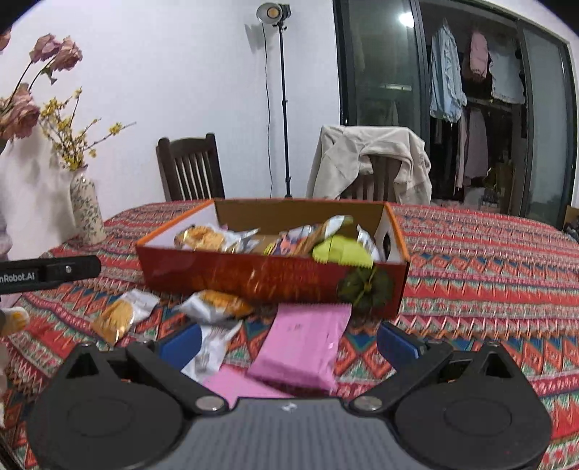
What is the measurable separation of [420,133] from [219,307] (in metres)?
2.066

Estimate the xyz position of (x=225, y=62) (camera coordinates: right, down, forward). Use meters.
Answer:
(-0.368, -1.146, 1.206)

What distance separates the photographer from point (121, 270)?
1.323 feet

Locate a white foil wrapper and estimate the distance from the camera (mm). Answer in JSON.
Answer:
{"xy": [210, 347], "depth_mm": 229}

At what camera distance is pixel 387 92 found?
169.8 cm

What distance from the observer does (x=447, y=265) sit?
1.217ft

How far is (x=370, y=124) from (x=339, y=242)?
6.560 ft

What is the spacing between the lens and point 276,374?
0.661 feet

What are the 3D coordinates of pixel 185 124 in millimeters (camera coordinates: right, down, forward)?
(-458, -597, 1009)

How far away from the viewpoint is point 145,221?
66.9cm

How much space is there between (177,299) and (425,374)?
1.040 ft

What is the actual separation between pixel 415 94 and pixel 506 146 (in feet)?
7.515

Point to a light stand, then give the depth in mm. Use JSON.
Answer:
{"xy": [285, 120], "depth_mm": 1717}

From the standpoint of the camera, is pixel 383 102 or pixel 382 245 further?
pixel 383 102

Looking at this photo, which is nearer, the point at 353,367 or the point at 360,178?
the point at 353,367

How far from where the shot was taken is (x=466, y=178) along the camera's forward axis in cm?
272.4

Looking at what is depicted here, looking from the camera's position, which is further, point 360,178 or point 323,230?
point 360,178

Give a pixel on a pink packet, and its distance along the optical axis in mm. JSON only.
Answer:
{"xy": [304, 347], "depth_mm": 220}

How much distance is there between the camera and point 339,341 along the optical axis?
22.8cm

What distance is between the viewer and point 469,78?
70.41 inches
